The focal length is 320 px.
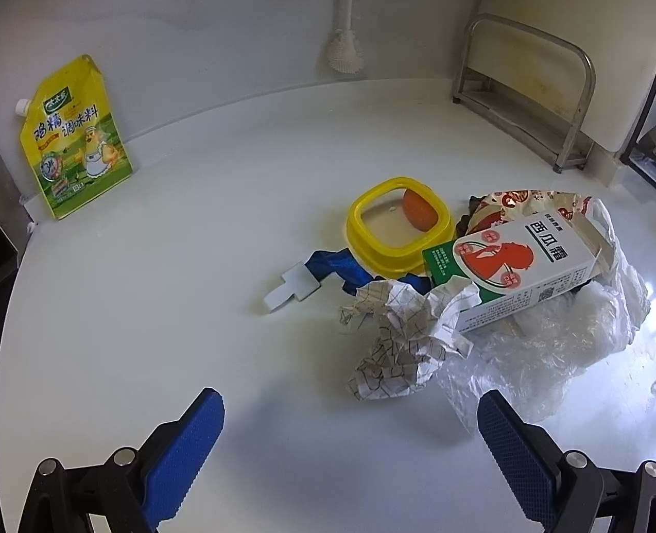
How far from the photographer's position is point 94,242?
0.253 meters

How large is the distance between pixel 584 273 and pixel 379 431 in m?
0.150

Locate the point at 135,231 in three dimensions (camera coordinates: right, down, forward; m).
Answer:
(-0.179, -0.037, 0.254)

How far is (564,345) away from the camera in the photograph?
0.136 m

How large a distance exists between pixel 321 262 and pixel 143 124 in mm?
305

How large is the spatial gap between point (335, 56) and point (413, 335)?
0.367 metres

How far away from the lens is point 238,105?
1.130 feet

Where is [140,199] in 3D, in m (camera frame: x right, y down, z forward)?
(-0.199, -0.076, 0.289)

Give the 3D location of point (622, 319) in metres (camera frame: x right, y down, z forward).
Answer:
(0.170, 0.025, 0.121)

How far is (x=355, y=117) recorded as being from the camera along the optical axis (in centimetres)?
38.1

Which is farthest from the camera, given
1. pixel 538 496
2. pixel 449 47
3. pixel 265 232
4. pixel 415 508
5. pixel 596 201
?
pixel 449 47

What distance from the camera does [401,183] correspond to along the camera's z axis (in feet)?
0.721

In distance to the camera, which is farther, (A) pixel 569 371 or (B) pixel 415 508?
(A) pixel 569 371

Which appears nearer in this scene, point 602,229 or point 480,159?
point 602,229

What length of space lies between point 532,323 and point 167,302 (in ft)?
0.772

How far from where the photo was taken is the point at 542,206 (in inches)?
7.83

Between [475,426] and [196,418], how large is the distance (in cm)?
13.6

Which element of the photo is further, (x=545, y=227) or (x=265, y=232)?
(x=265, y=232)

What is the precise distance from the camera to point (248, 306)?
7.68 inches

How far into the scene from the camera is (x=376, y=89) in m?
0.395

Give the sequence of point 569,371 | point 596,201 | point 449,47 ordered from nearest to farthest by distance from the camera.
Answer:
point 569,371 < point 596,201 < point 449,47

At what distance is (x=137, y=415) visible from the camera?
0.483ft

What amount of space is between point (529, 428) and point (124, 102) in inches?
17.43
